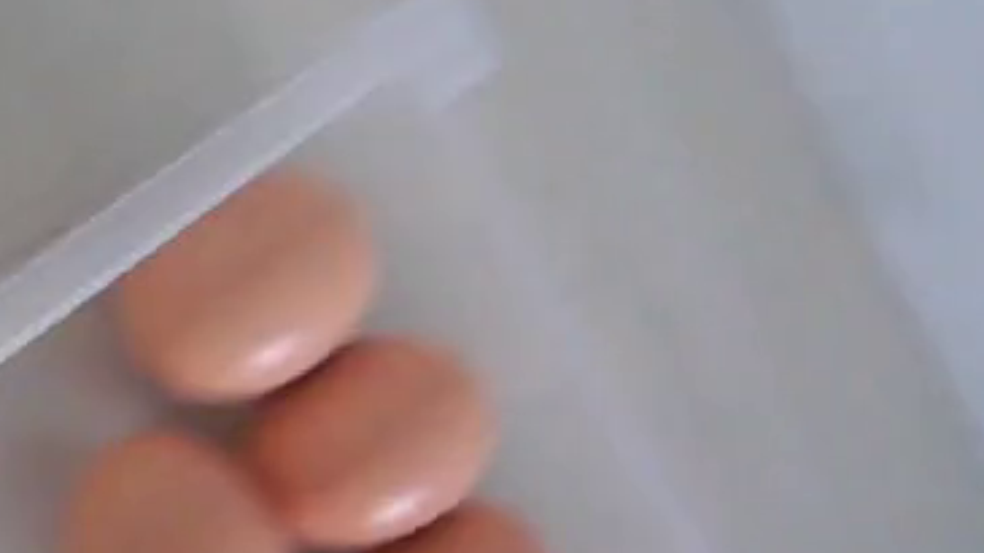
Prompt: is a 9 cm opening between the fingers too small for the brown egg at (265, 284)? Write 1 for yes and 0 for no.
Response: 0

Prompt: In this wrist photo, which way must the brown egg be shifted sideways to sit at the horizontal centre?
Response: right

